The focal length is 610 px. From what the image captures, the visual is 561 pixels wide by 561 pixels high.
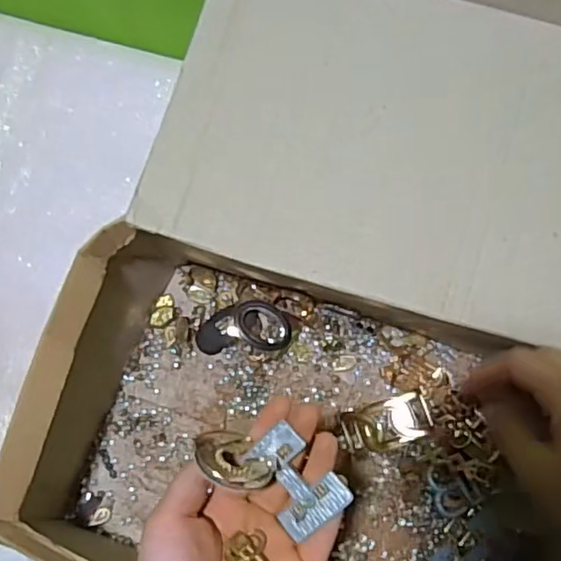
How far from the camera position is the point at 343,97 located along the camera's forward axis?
1.225 ft

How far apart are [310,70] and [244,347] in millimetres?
188

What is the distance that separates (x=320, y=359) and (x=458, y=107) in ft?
0.623

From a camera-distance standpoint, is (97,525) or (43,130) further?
(43,130)

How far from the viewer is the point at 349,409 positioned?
42.5 cm

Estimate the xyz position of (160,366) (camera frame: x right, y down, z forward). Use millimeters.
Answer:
(-86, 63, 439)

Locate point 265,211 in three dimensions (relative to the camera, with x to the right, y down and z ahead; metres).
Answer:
(-0.008, -0.039, 0.363)

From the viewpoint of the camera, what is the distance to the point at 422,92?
369 millimetres

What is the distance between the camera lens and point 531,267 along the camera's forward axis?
1.121 ft

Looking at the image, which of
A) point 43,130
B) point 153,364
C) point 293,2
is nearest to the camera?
point 293,2

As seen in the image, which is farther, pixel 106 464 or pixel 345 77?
pixel 106 464

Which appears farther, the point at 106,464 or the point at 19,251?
the point at 19,251

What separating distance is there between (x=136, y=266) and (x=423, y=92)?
0.211 meters

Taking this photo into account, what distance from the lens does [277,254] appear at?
354 mm

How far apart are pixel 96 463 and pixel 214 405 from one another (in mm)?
90

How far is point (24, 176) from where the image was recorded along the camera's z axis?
1.632ft

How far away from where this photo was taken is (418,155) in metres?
0.361

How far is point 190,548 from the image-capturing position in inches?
10.61

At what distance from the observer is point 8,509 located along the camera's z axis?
0.320m

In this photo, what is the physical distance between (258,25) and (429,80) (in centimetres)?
10.8

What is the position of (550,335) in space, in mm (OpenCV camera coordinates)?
(152, 31, 334)

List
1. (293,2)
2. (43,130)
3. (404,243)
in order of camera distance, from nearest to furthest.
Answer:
(404,243) < (293,2) < (43,130)

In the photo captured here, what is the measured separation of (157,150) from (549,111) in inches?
9.02
